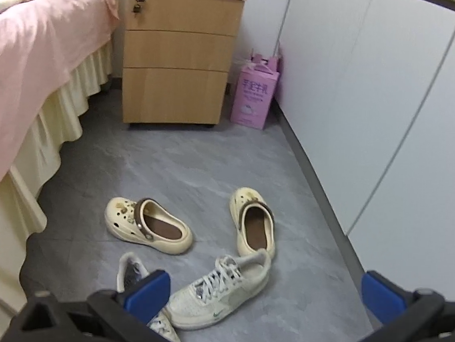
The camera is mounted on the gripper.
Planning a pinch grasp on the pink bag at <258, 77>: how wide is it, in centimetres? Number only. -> 15.8
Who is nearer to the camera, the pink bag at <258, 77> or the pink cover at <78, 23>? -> pink cover
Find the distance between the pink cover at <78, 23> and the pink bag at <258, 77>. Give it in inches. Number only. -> 29.6
